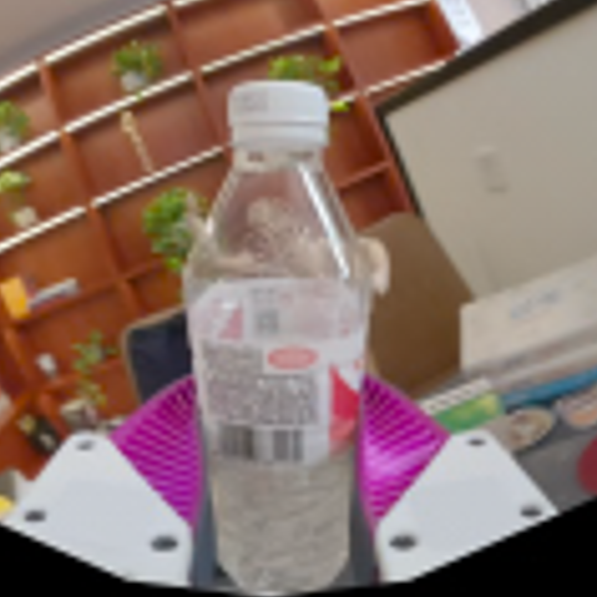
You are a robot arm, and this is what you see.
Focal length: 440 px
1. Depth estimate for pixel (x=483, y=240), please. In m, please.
1.07 m.
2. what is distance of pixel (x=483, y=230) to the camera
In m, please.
1.05 m.
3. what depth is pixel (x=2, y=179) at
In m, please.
1.99 m.
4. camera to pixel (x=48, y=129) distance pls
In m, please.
2.11 m.
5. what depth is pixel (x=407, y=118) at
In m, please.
1.13 m.
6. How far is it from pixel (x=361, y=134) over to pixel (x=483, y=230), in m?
1.54 m.
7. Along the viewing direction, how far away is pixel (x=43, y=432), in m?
2.36 m.
